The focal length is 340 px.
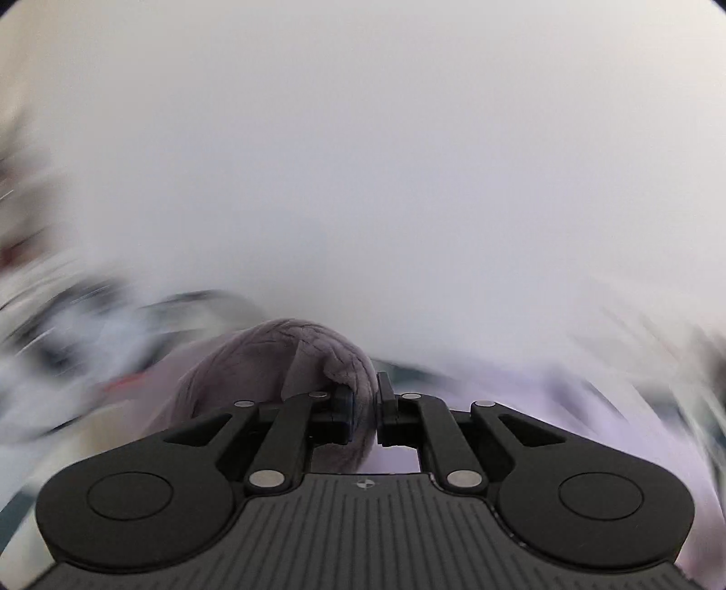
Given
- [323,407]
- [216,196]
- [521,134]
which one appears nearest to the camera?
[323,407]

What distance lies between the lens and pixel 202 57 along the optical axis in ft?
1.04

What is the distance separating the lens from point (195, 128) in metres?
0.36

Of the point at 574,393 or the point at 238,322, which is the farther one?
the point at 238,322

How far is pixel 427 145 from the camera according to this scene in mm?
340

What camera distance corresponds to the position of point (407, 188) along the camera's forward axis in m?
0.36

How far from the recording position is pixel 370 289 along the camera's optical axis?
41.2 cm

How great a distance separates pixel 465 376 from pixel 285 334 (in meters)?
0.31

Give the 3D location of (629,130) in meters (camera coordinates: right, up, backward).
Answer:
(0.329, 0.213, -0.287)

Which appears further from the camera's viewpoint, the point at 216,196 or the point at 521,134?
the point at 216,196

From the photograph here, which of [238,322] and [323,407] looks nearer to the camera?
[323,407]

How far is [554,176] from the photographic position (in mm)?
330

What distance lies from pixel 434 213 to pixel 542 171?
0.14m

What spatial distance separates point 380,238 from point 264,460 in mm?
340

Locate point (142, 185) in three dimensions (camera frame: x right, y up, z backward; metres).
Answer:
(-0.324, 0.165, -0.391)

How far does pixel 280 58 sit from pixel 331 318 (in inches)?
13.19

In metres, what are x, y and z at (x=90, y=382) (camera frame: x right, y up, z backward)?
(-0.319, -0.095, -0.284)

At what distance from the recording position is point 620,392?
0.38m

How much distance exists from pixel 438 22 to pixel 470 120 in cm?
12.9

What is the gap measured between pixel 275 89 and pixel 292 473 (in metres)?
0.40

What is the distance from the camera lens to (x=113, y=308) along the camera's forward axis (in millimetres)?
422

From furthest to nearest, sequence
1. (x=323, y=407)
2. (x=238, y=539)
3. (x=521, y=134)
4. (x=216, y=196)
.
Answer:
(x=216, y=196)
(x=521, y=134)
(x=323, y=407)
(x=238, y=539)

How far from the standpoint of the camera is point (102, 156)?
377 millimetres
